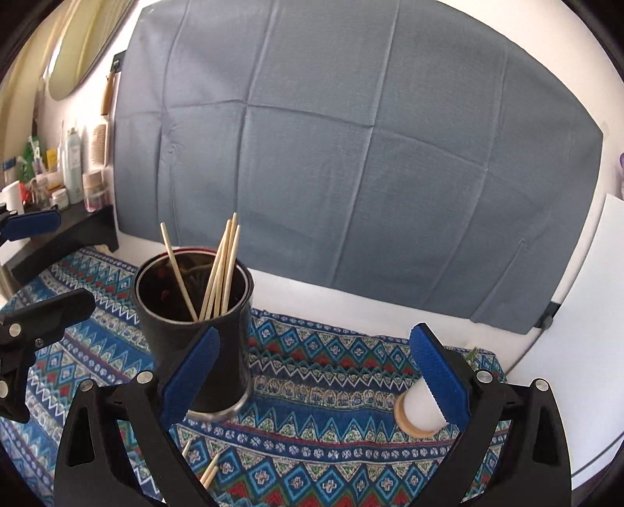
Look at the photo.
**Tell me how far it is between the surface at (292, 255) and the surface at (331, 118).**
250 mm

**Tell me how far it is between the surface at (457, 205) and the surface at (452, 397).**
374 mm

**Tell me how far it is between the surface at (126, 158) and the surface at (379, 292).**
637 mm

**What is the depth value of the surface at (331, 118)?**
322 mm

**Which of these two is further from the camera: the surface at (292, 255), the surface at (452, 397)?**
the surface at (292, 255)

**Quick one: depth of the surface at (457, 205)?**
348 mm

**Camera distance of the surface at (126, 158)?**
398 mm

**Is the surface at (379, 292) or is the surface at (330, 195) the farther one from the camera?**
the surface at (379, 292)

